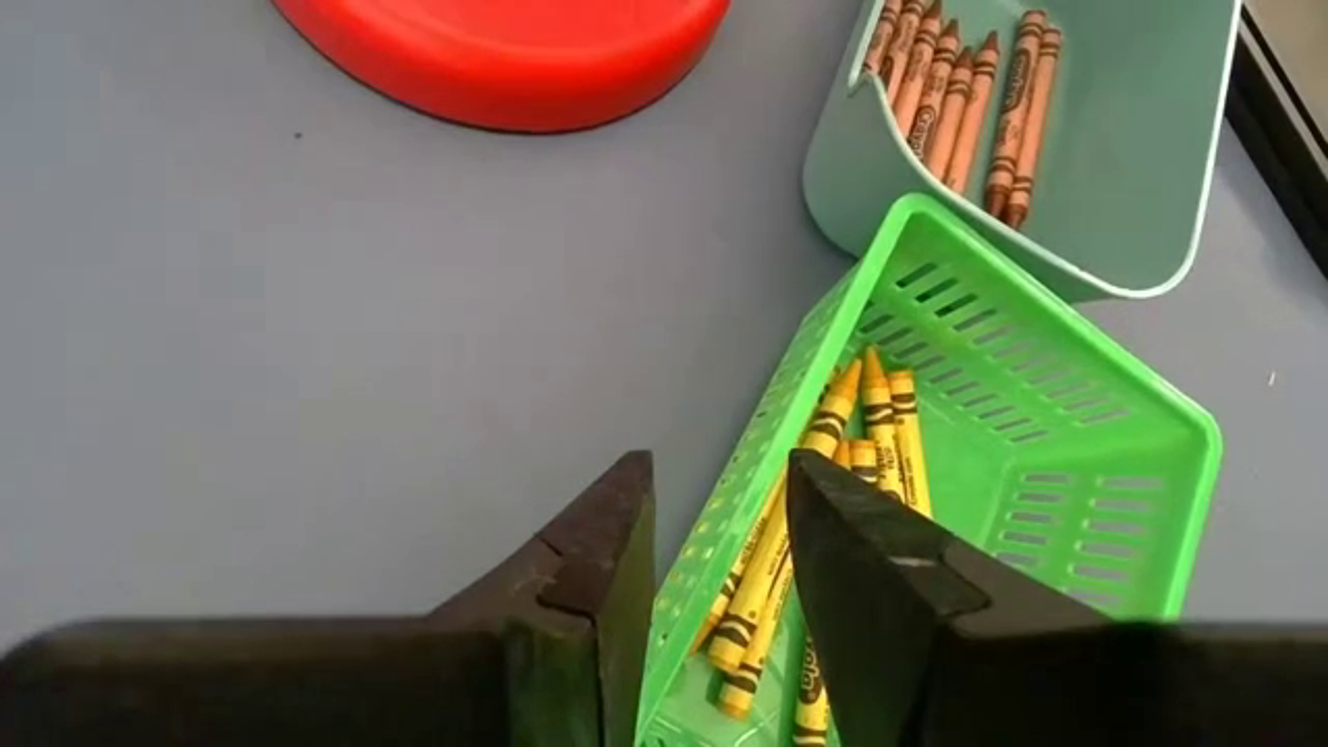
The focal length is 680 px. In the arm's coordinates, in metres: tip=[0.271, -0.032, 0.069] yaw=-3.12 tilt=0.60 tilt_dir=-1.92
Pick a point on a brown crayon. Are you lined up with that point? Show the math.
Brown crayon: at (1048, 52)
Where the gripper would land if lowered straight down: (631, 498)
Gap right in the picture ≈ 0.156 m
Gap up in the picture ≈ 0.164 m
Picture right, in the arm's axes = (cos(yaw), sin(yaw)) = (cos(-3.12), sin(-3.12)) = (-1.000, -0.022)
Picture up, in the arm's axes = (-sin(yaw), cos(yaw)) = (0.022, -1.000)
Move = gap right × picture right + gap up × picture up = 0.156 × (-1.000, -0.022) + 0.164 × (0.022, -1.000) = (-0.152, -0.167) m
Goal = tip + move = (0.271, -0.032) + (-0.152, -0.167) = (0.119, -0.199) m
Distance to move = √((-0.152)² + (-0.167)²) = 0.226 m
Lined up (within 0.02 m)? 0.226 ≥ 0.02, so no
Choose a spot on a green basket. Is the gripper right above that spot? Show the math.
Green basket: at (1071, 447)
Where the gripper would land if lowered straight down: (631, 498)
Gap right in the picture ≈ 0.132 m
Gap up in the picture ≈ 0.016 m
Picture right, in the arm's axes = (cos(yaw), sin(yaw)) = (cos(-3.12), sin(-3.12)) = (-1.000, -0.022)
Picture up, in the arm's axes = (-sin(yaw), cos(yaw)) = (0.022, -1.000)
Move = gap right × picture right + gap up × picture up = 0.132 × (-1.000, -0.022) + 0.016 × (0.022, -1.000) = (-0.132, -0.019) m
Goal = tip + move = (0.271, -0.032) + (-0.132, -0.019) = (0.139, -0.051) m
Distance to move = √((-0.132)² + (-0.019)²) = 0.133 m
Lined up (within 0.02 m)? 0.133 ≥ 0.02, so no
